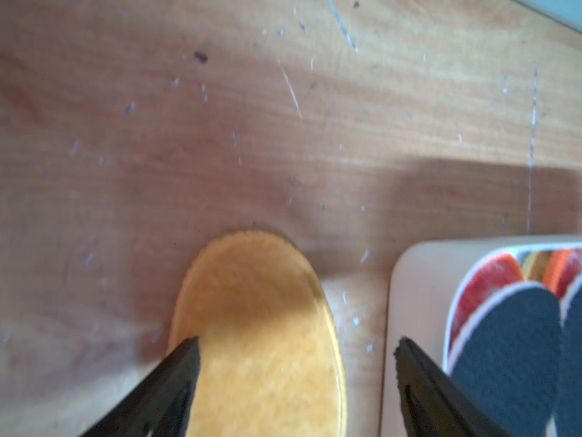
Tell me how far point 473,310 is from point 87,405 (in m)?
0.157

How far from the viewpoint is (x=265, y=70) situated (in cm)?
9.7

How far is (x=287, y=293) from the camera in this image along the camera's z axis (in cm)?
10.4

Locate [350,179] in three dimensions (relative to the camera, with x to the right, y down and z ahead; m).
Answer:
(0.028, -0.017, 0.114)

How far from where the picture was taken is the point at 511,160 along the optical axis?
0.473 feet

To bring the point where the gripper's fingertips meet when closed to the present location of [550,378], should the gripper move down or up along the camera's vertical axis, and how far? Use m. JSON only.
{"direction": "down", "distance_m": 0.027}

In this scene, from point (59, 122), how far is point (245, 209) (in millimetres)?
66

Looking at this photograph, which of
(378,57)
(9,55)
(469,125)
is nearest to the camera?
(9,55)

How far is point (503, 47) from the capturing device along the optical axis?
0.432 ft

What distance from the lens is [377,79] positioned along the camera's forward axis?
0.112 metres

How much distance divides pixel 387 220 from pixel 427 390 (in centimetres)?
6.9

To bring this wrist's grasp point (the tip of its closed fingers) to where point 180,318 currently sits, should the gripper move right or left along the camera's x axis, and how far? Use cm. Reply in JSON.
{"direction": "left", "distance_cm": 4.4}

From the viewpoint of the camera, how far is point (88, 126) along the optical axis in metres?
0.082

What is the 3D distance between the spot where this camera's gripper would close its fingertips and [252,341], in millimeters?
17

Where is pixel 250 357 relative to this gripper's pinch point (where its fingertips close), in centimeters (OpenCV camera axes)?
(-1.8, 0.4, 0.4)

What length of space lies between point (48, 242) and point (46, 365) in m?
0.041

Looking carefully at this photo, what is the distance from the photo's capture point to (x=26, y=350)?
3.36 inches

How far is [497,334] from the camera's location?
10.7cm

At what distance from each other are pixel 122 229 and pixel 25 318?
4.0 centimetres

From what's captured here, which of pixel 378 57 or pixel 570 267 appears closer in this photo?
pixel 378 57

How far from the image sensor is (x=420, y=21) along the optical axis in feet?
0.376

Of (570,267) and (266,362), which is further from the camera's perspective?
(570,267)

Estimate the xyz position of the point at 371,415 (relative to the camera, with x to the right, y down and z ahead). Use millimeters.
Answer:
(44, 100, 135)

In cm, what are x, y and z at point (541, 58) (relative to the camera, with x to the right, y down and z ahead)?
(15.0, -8.9, 14.1)

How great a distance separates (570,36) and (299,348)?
235mm

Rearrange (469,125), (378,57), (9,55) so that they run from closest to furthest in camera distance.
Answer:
(9,55) → (378,57) → (469,125)

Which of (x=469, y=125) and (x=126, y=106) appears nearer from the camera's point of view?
(x=126, y=106)
